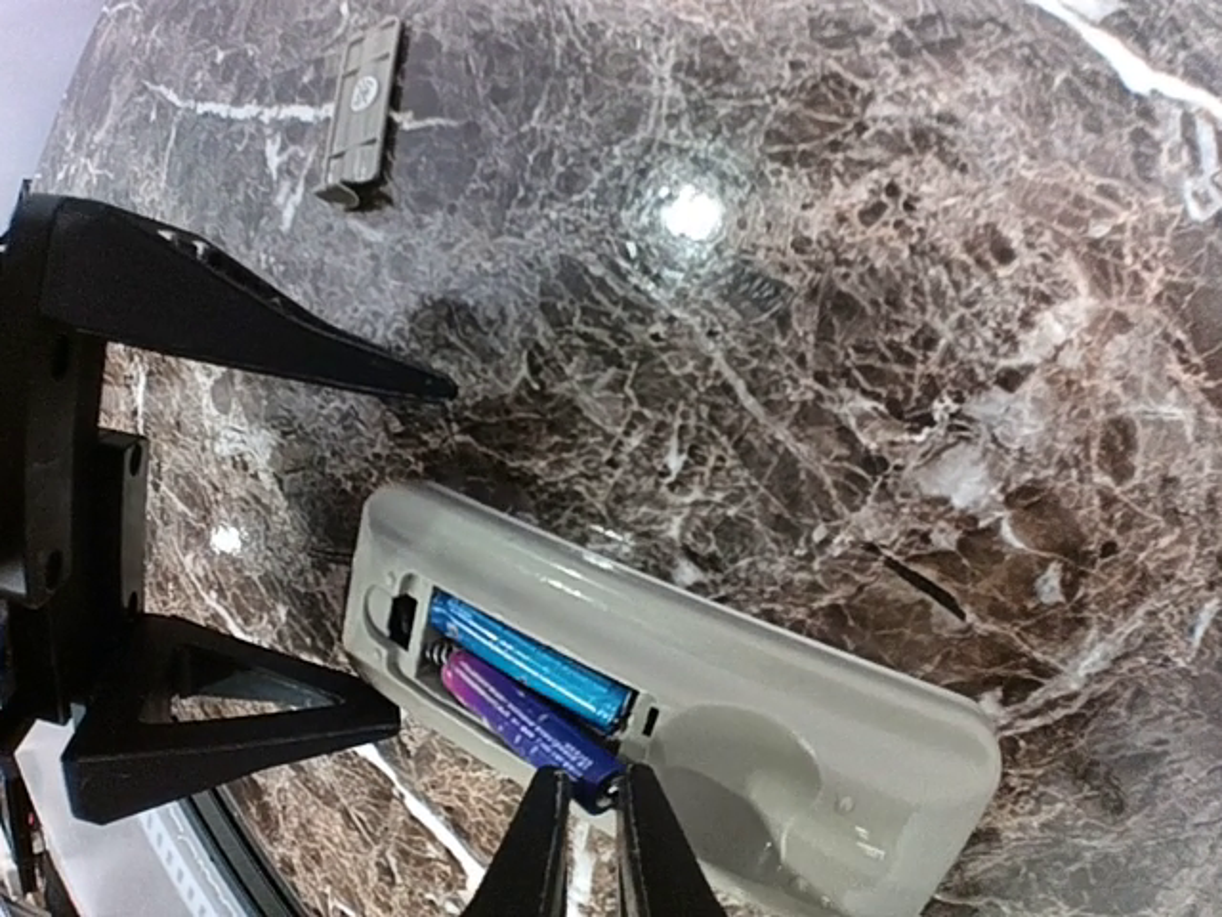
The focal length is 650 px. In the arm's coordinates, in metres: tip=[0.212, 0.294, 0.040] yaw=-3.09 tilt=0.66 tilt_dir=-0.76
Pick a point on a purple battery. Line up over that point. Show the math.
Purple battery: pixel (545, 740)
Spot straight below the gripper: (607, 781)
Offset right in the picture ≈ -0.013 m
Offset up in the picture ≈ 0.005 m
Picture right, in the arm's axes = (cos(yaw), sin(yaw)) = (cos(-3.09), sin(-3.09)) = (-0.999, -0.052)
Picture up, in the arm's axes = (-sin(yaw), cos(yaw)) = (0.052, -0.999)
Move = offset right × picture right + offset up × picture up = -0.013 × (-0.999, -0.052) + 0.005 × (0.052, -0.999) = (0.013, -0.004) m
Goal = tip + move = (0.212, 0.294) + (0.013, -0.004) = (0.225, 0.290) m
Length of the move = √(0.013² + (-0.004)²) = 0.014 m
Lined up before moving (within 0.02 m)? 0.014 < 0.02, so yes
